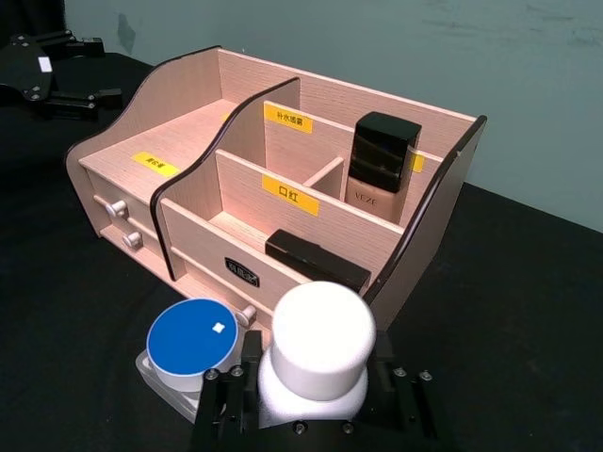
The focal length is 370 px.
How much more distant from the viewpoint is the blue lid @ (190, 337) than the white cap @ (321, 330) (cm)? 10.2 centimeters
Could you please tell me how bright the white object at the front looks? Very bright, nearly overexposed
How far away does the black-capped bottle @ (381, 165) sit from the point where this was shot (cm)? 24.1 centimeters
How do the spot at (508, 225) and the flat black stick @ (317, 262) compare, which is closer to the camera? the flat black stick @ (317, 262)
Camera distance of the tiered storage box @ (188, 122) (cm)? 37.1 centimeters
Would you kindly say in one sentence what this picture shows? A robot gripper is at a white container in front of a wood-look desktop organizer holding a few small items, with a blue-lidded container nearby.
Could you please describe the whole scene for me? A light wood-look organizer with dark edges, small drawers and yellow labels stands on a black surface in front of a grey-green wall. It holds a black-capped beige bottle and a dark rectangular item. In front of it are a white bottle-like container at the gripper and a round container with a blue lid.
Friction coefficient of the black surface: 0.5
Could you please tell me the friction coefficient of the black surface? 0.5
